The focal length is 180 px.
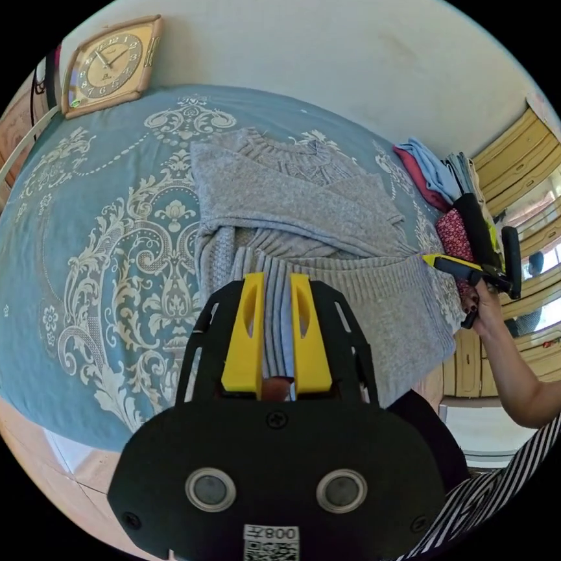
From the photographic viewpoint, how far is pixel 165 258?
246 millimetres

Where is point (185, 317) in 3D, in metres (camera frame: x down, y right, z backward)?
(0.052, -0.134, -0.233)

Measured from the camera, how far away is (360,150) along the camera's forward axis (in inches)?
23.40

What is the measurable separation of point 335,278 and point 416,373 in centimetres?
29.8

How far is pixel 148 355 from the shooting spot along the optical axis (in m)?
0.196

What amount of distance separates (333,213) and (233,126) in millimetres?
380

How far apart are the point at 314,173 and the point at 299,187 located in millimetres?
106

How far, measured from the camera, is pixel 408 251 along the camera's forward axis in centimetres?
44.3

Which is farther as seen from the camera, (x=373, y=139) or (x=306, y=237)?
(x=373, y=139)

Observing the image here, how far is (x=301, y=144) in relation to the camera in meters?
0.447

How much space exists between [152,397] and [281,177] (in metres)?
0.450

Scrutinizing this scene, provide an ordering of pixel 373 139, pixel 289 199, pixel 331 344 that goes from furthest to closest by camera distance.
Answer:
pixel 373 139
pixel 289 199
pixel 331 344

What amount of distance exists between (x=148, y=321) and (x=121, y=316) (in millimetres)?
43

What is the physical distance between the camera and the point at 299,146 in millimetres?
436

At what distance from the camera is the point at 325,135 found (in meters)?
0.531

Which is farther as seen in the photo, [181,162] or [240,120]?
[240,120]

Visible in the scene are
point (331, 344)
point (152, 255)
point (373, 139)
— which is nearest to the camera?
point (331, 344)

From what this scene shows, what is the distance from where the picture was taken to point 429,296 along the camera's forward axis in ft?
1.392

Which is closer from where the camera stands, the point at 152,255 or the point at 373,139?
the point at 152,255

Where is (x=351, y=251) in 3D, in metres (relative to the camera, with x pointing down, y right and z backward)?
(-0.059, 0.144, -0.348)

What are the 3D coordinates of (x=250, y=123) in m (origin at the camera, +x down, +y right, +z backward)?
(-0.463, -0.085, -0.414)

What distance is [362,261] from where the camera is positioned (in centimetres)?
35.9

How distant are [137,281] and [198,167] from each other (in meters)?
0.234
